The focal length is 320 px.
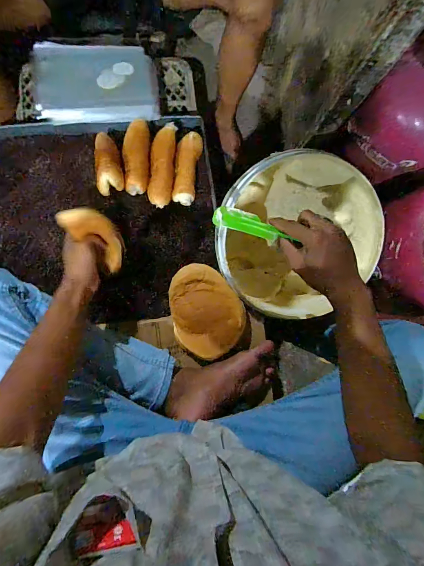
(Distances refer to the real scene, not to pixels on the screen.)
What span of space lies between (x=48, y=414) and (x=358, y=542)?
1.211 feet

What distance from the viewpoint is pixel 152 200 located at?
0.64m

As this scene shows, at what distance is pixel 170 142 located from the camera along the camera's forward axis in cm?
63.7

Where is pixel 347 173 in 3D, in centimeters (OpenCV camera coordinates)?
(24.6, -19.9, 58.9)

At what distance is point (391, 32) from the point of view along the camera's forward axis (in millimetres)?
449

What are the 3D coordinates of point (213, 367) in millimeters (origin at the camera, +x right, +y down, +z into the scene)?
(2, 165, 632)

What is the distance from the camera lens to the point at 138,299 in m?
0.65

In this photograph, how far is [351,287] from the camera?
42.3cm

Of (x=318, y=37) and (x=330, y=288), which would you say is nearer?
(x=330, y=288)

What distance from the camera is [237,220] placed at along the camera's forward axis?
1.558 ft

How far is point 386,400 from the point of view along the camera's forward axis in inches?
16.27

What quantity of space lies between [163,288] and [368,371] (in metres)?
0.39

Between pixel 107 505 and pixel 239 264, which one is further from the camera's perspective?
pixel 239 264

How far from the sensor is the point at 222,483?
356mm

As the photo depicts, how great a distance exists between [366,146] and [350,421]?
54.7cm

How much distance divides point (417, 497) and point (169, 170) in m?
0.62

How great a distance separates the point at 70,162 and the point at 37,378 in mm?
446

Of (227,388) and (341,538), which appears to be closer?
(341,538)

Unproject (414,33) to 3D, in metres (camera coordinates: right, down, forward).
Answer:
(0.281, -0.346, 0.450)

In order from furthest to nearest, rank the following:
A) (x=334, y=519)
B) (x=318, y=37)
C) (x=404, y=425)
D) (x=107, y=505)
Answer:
(x=318, y=37) > (x=404, y=425) > (x=334, y=519) > (x=107, y=505)

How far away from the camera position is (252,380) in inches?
24.53

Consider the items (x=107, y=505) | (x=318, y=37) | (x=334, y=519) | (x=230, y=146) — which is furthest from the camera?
(x=230, y=146)

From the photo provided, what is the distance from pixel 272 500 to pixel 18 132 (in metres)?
0.76
